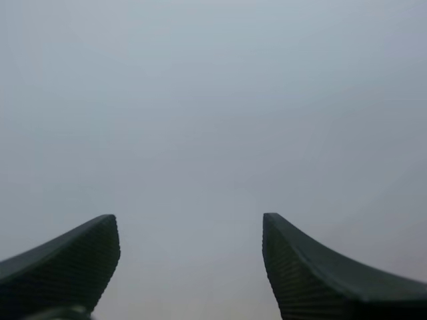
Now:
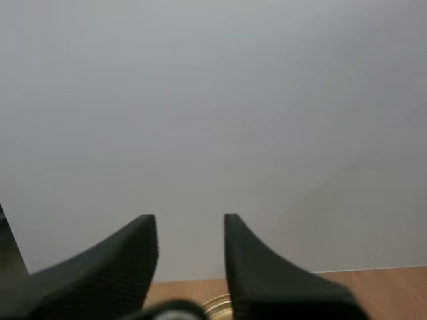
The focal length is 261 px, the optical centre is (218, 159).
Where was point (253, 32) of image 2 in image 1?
[236, 97]
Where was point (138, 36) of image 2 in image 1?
[89, 101]
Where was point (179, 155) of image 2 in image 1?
[148, 230]
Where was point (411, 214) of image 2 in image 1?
[392, 270]
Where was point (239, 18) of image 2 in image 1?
[218, 81]
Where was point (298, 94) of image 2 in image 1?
[286, 164]
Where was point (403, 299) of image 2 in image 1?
out of view
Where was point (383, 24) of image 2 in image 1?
[382, 91]
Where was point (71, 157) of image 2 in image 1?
[12, 238]
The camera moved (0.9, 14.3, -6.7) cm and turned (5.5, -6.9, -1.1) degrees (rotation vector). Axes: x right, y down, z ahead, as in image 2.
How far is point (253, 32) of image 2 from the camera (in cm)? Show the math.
In image 1: (236, 97)
Lens distortion: small
Without the rotation = (236, 97) rotated by (-5.5, 6.9, 1.1) degrees = (268, 123)
Shift in y = 123 − 32 = 91 px
Pixels from centre = 123 − 159 = -36 px
Depth = (focal length × move down − pixels from centre × move ahead) ÷ shift = (261 × 14.3 − (-36) × (-6.7)) ÷ 91 = (3732.3 − 241.2) ÷ 91 = 3491.1 ÷ 91 = 38.4 cm
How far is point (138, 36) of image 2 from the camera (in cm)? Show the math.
In image 1: (89, 101)
Lens distortion: small
Without the rotation = (89, 101) rotated by (-5.5, 6.9, 1.1) degrees = (129, 127)
Shift in y = 127 − 36 = 91 px
Pixels from centre = 127 − 159 = -32 px
Depth = (focal length × move down − pixels from centre × move ahead) ÷ shift = (261 × 14.3 − (-32) × (-6.7)) ÷ 91 = (3732.3 − 214.4) ÷ 91 = 3517.9 ÷ 91 = 38.7 cm
